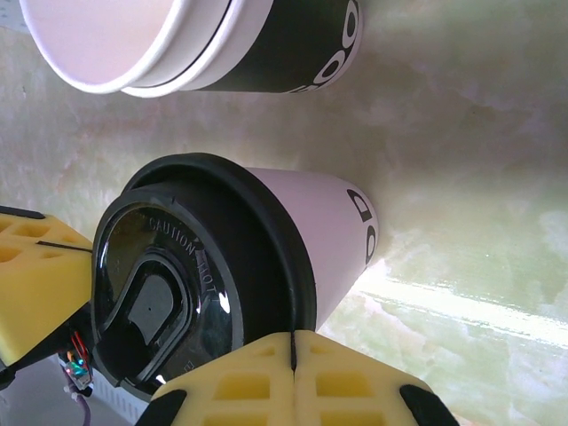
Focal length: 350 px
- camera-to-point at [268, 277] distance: 97mm
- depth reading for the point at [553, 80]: 141mm
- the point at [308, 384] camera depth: 64mm
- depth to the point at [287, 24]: 115mm
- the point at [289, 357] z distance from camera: 75mm
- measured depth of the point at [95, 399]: 417mm
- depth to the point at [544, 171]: 147mm
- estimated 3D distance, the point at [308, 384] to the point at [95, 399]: 468mm
